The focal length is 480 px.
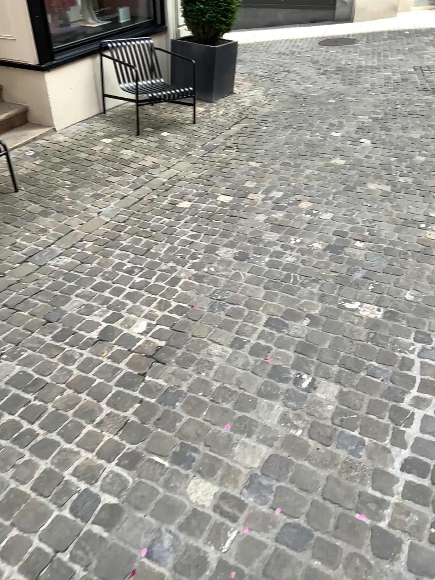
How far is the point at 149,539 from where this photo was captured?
4.80ft

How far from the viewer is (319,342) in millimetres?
2205

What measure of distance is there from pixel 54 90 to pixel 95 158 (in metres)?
0.88

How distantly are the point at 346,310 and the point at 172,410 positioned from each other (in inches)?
40.5

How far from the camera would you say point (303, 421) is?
5.99 ft

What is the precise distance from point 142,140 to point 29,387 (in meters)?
3.29

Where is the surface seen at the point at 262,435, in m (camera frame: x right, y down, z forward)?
(0.17, 0.56, 1.78)

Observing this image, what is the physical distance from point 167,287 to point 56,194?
154cm

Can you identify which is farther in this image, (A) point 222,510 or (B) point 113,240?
(B) point 113,240

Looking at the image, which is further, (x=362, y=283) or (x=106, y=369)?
(x=362, y=283)

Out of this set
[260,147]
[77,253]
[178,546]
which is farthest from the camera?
[260,147]

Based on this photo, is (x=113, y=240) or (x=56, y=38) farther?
(x=56, y=38)

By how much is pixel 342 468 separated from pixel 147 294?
4.47ft

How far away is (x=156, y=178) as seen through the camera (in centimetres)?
394

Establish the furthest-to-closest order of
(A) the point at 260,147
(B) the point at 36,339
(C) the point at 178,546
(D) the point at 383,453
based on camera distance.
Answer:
(A) the point at 260,147 > (B) the point at 36,339 > (D) the point at 383,453 > (C) the point at 178,546

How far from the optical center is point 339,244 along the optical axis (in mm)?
2943

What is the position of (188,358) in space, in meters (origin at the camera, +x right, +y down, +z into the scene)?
(-0.13, 0.33, 2.15)

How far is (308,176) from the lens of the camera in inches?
153

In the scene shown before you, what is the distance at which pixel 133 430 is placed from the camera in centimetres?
182

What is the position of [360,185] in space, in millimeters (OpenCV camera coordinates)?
(1103, -752, 3688)

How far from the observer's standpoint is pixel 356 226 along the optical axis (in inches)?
123

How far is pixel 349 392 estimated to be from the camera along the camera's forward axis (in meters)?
1.94

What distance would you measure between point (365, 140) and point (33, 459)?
162 inches
